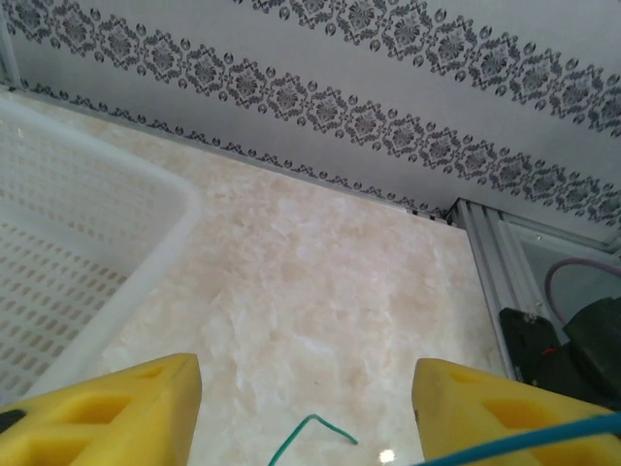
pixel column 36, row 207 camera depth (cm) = 35
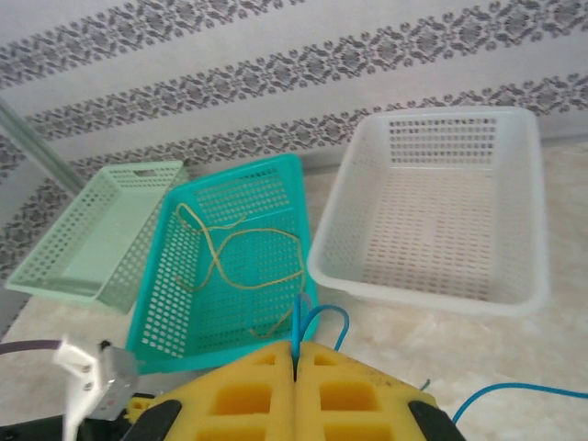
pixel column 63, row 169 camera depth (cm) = 90
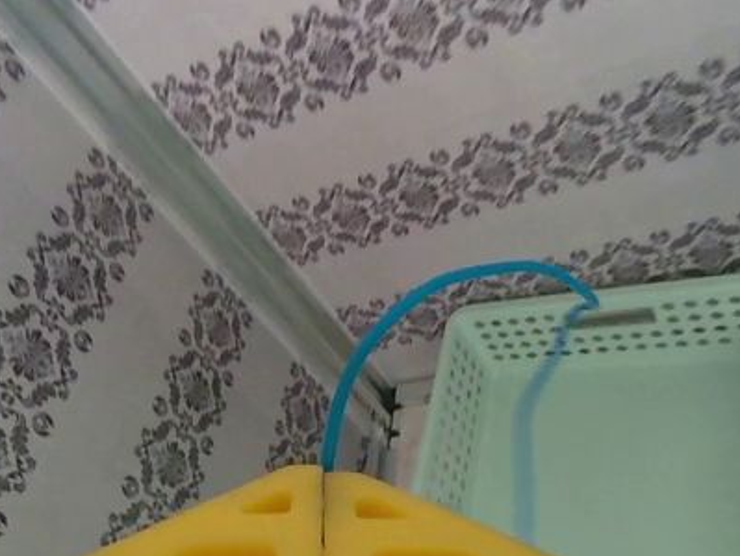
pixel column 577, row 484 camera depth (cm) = 57
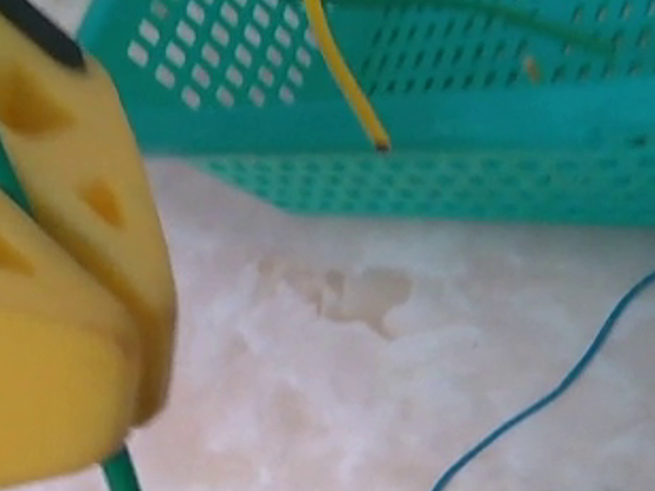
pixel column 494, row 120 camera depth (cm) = 19
